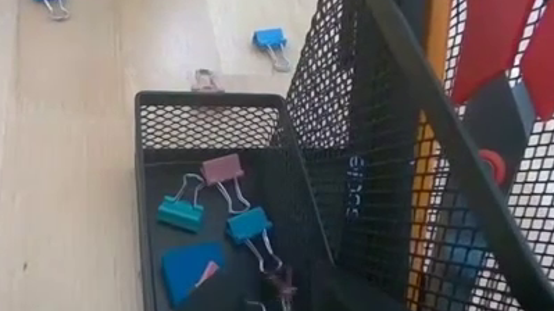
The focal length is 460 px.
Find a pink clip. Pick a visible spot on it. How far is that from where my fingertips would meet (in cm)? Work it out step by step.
Where the fingertips would meet: at (281, 293), depth ≈ 10.9 cm
Pink clip: at (222, 170), depth ≈ 17.5 cm
Forward = object depth − fingertip depth = 17.5 − 10.9 = 6.6 cm
Right of the fingertips ≈ -1.6 cm
Down from the fingertips ≈ -3.6 cm
Total distance = √(forward² + right² + down²) = √(6.6² + (-1.6)² + (-3.6)²) = 7.7 cm
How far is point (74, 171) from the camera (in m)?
0.170
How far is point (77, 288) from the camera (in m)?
0.148
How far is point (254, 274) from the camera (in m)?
0.161
